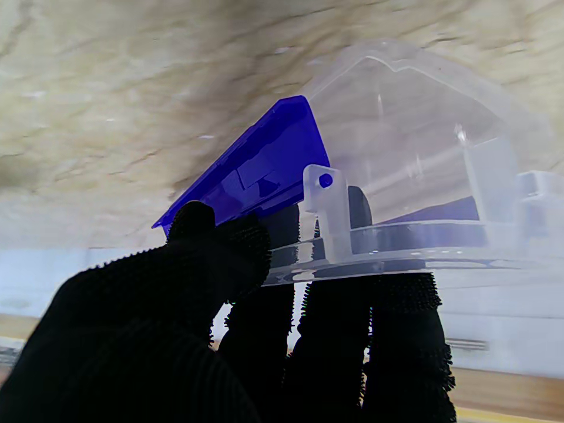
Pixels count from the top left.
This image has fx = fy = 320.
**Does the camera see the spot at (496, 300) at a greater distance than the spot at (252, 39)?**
Yes

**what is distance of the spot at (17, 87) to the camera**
Roughly 153mm

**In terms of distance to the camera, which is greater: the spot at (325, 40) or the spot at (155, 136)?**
The spot at (155, 136)

